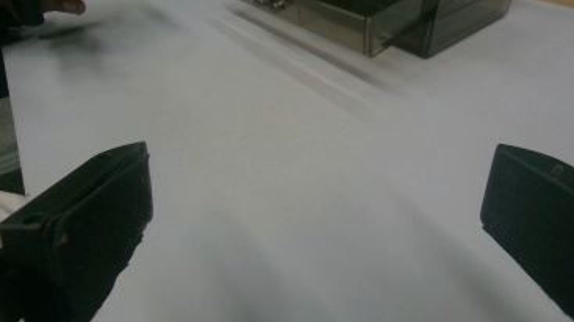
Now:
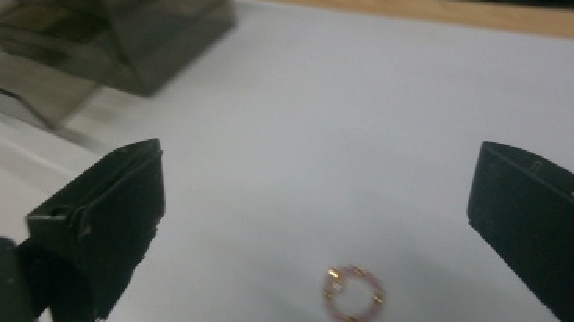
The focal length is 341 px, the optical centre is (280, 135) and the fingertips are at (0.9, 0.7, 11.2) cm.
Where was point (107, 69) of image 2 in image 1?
[413, 21]
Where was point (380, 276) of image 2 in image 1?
out of view
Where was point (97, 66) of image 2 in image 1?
[411, 15]
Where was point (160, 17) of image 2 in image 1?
out of view
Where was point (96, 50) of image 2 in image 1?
out of view
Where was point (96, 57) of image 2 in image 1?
[415, 5]
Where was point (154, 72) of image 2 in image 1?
[437, 37]
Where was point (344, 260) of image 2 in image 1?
out of view
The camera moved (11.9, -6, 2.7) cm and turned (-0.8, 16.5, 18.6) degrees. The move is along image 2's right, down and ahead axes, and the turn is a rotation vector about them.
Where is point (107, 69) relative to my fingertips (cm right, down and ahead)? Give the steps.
Match in image 1: (413, 21)
Lens distortion: small
Corrected for the turn = (413, 21) rotated by (0.8, -16.5, -18.6) degrees = (270, 2)
Disparity in x = 270 - 107 = 163 px
Pixels from centre = 270 - 280 = -10 px
Depth = (focal length * move right - pixels from centre * move ahead) / disparity = (341 * 11.9 - (-10) * 2.7) / 163 = (4057.9 - (-27)) / 163 = 4084.9 / 163 = 25.1 cm
Right of the camera ≈ -12.9 cm
Down from the camera ≈ -4.9 cm
From the fingertips = (right, down, depth) - fingertips = (-12.9, -4.9, 25.1) - (0.9, 0.7, 11.2) = (-13.8, -5.6, 13.9) cm
Between the fingers? no
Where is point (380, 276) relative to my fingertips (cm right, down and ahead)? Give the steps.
Match in image 1: out of view, so can't triangulate
Depth ≈ 15.8 cm
Right of the camera = (x - centre x) * depth / focal length = (380 - 280) * 15.8 / 341 = 4.6 cm
Down from the camera = (y - centre y) * depth / focal length = (276 - 135) * 15.8 / 341 = 6.5 cm
From the fingertips = (right, down, depth) - fingertips = (4.6, 6.5, 15.8) - (0.9, 0.7, 11.2) = (3.7, 5.8, 4.6) cm
Between the fingers? no
